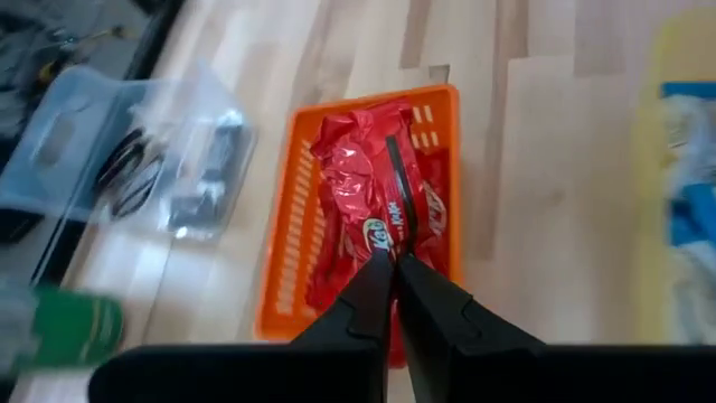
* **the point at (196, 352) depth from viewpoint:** 0.04m.
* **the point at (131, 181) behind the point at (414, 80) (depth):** 0.06m.
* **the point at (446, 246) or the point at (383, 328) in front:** The point at (383, 328).
